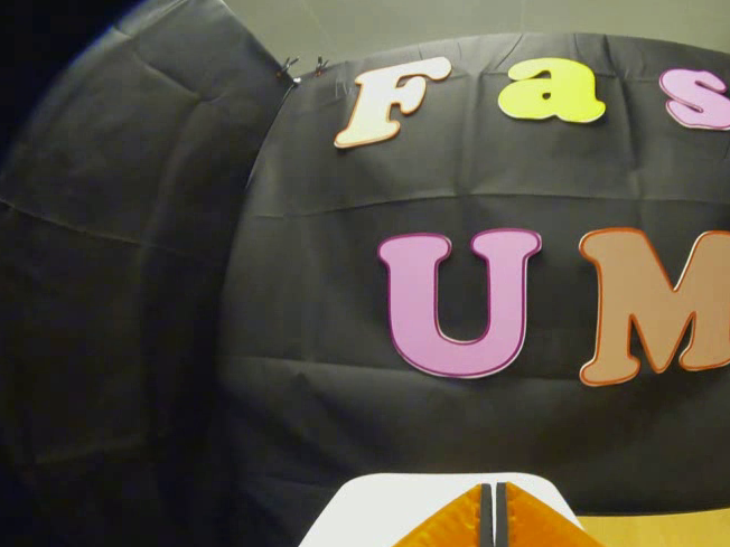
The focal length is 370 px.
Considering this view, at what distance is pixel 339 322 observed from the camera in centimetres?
73.3

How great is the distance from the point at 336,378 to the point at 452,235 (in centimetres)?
39.8

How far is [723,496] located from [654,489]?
18.1cm

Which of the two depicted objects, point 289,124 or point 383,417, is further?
point 289,124

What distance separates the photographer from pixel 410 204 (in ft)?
2.29

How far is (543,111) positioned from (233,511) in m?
1.29

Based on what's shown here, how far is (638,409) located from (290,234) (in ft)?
2.75

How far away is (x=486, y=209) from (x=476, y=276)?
0.472 ft

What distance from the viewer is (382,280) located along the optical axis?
703mm

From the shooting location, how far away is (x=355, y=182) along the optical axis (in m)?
0.78

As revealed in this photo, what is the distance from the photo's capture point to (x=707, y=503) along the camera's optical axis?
0.972ft

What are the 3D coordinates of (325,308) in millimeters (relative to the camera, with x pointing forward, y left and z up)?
(756, 87, -81)

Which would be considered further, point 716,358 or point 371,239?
point 371,239

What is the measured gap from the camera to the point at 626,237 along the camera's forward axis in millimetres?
438

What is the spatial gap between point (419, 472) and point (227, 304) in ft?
2.04

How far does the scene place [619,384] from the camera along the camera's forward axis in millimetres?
449

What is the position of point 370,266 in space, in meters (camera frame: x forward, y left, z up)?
(0.721, -0.010, 0.015)

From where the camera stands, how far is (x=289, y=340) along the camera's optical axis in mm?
772

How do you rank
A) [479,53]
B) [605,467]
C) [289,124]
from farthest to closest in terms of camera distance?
[289,124] > [479,53] > [605,467]

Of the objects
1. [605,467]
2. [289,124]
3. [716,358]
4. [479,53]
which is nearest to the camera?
[716,358]

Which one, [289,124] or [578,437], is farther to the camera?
[289,124]

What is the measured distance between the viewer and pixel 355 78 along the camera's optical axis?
87.2 centimetres

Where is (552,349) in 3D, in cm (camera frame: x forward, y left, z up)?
(51.9, -31.0, -14.5)
